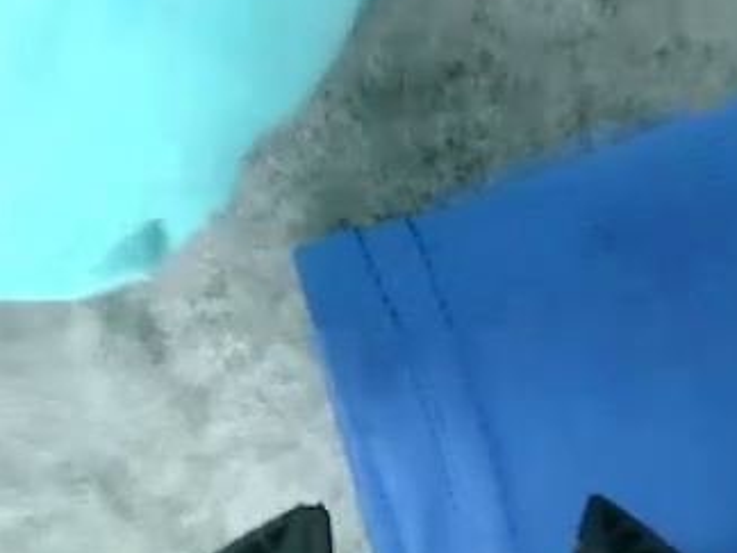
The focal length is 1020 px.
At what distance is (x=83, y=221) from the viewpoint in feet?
0.467

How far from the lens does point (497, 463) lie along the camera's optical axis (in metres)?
0.157

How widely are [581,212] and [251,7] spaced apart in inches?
2.39

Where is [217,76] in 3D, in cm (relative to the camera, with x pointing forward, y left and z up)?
(12.9, 1.8, 2.4)

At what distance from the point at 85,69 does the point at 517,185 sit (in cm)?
6.4

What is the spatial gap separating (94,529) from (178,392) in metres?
0.028

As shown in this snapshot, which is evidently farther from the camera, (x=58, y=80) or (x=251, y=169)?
(x=251, y=169)

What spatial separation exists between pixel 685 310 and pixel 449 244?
37 millimetres

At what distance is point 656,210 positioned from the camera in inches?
6.05

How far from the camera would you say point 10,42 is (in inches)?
4.91

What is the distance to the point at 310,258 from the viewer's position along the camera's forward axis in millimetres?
160

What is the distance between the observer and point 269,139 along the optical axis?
0.160 metres

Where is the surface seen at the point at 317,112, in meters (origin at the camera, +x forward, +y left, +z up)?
(0.159, 0.008, 0.025)

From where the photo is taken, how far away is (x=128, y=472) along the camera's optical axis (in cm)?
16.9

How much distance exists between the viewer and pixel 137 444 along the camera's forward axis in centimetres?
16.8

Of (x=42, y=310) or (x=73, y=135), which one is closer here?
(x=73, y=135)

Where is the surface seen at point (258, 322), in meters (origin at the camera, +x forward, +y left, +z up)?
(0.164, 0.018, -0.007)

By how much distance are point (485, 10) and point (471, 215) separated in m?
0.030

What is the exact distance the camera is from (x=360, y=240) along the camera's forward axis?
0.159 m

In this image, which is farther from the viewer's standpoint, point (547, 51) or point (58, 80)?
point (547, 51)

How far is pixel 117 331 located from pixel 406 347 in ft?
0.154
